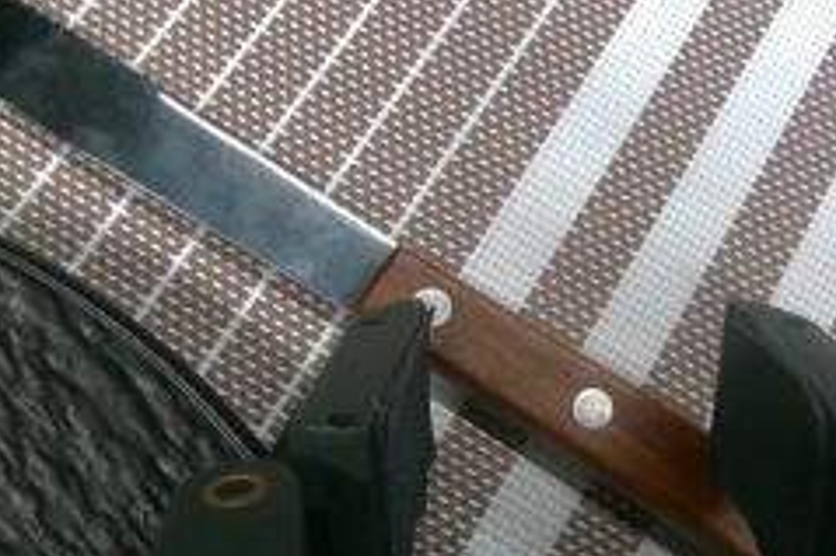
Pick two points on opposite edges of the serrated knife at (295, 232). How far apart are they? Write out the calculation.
Physical size ≈ 1.3 cm
Edges: (273, 267), (318, 196)
Size in the image = √((318 - 273)² + (267 - 196)²) = 84 px
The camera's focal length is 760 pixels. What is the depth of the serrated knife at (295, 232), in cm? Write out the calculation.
Depth = focal length × physical size / size in the image = 760 × 1.3 / 84 = 11.8 cm
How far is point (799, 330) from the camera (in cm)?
8.7
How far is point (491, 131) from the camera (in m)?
0.126
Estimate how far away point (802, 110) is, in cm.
13.2
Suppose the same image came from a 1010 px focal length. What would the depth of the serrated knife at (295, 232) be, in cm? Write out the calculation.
Depth = focal length × physical size / size in the image = 1010 × 1.3 / 84 = 15.6 cm
